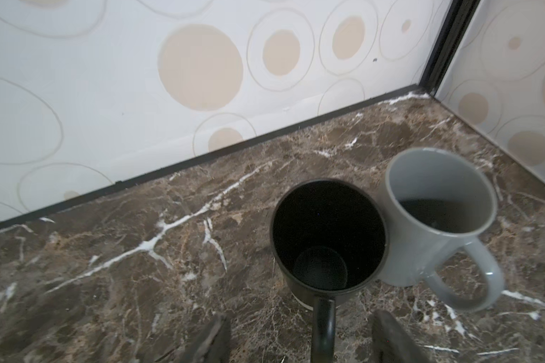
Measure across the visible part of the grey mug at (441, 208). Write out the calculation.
Actual size ≈ 12.6 cm
Opposite edges: (441, 150), (441, 299)
Size in pixels = 299 - 150 = 149 px
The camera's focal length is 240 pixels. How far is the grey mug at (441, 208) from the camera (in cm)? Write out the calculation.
Distance = focal length × actual size / size in pixels = 240 × 12.6 / 149 = 20.3 cm
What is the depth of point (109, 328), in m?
0.23
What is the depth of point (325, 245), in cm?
26.5
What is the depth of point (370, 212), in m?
0.19
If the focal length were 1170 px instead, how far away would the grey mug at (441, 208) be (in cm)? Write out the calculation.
Distance = focal length × actual size / size in pixels = 1170 × 12.6 / 149 = 98.9 cm
